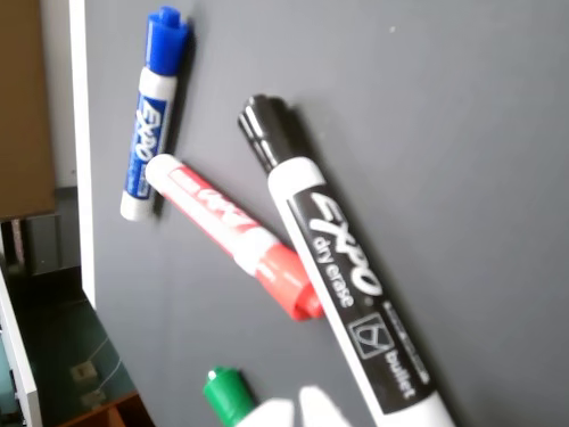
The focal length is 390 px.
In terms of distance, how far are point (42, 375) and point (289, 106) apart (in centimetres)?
299.7

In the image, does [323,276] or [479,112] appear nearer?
[479,112]

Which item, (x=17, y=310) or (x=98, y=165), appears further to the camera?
(x=17, y=310)

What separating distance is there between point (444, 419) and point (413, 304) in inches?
1.09

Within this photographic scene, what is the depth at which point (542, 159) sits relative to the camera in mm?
80

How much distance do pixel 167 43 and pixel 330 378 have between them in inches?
6.08

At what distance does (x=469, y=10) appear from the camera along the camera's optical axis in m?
0.09

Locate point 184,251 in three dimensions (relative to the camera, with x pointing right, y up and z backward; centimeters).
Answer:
(-5.6, -2.1, -22.2)

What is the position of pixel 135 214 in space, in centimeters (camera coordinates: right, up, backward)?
(-9.0, -0.1, -23.7)

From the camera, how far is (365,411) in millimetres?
131

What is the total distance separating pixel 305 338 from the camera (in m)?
0.15

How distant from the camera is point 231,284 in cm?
18.6

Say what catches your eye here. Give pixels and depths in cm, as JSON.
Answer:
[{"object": "red marker", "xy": [234, 235], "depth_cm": 14.7}, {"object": "blue marker", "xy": [150, 130], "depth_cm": 20.1}, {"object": "black marker", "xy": [341, 278], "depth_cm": 10.6}]

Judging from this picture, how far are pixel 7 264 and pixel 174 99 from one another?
296.4 centimetres

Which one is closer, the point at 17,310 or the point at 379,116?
the point at 379,116

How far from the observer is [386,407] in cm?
9.9

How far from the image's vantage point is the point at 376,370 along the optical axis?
0.330ft

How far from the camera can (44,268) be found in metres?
2.56
